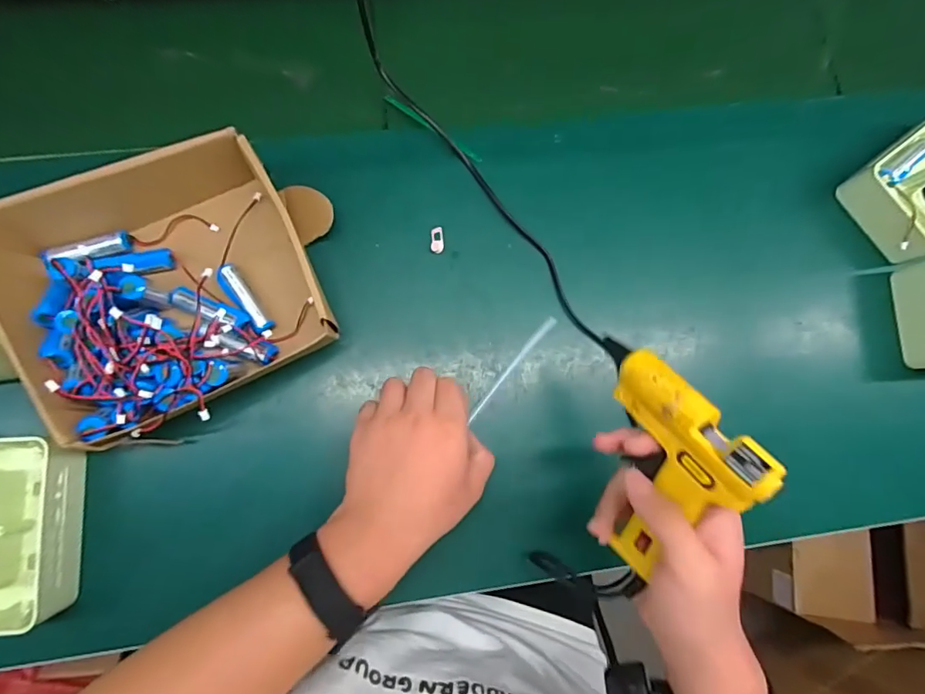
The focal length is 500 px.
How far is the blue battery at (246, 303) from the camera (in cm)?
43.8
